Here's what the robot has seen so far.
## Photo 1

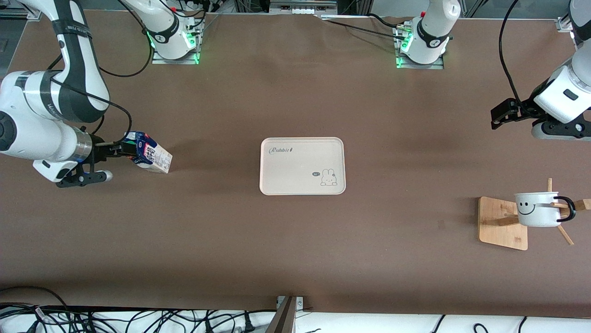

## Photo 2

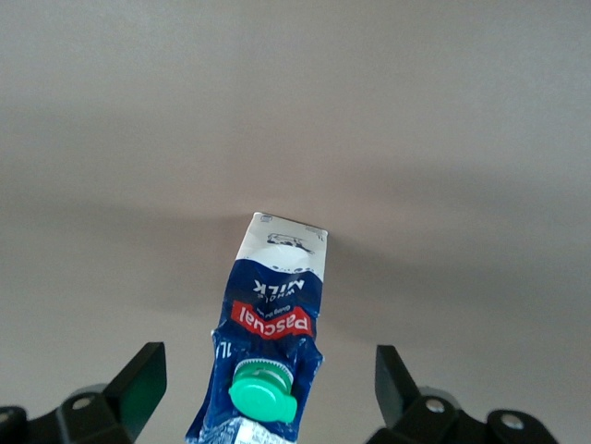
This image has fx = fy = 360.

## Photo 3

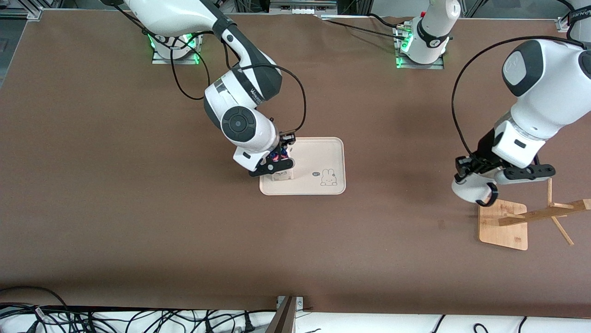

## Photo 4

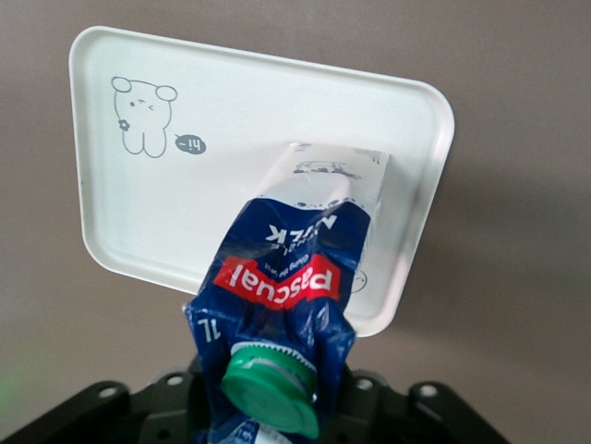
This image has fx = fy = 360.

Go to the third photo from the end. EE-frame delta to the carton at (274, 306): 0.003 m to the left / 0.002 m up / 0.058 m forward
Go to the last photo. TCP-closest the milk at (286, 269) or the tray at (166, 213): the milk
